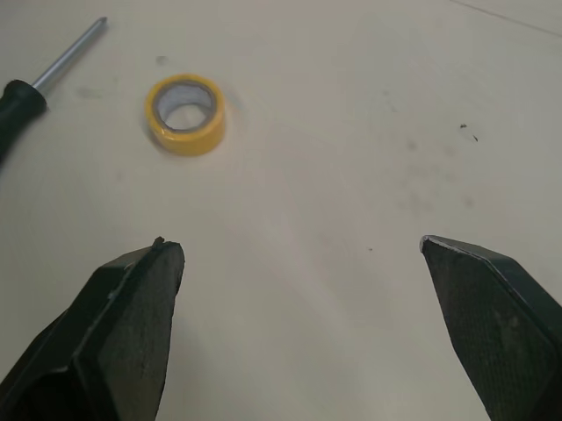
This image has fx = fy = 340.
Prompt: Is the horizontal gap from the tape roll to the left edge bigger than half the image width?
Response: No.

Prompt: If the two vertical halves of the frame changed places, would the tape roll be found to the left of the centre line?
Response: No.

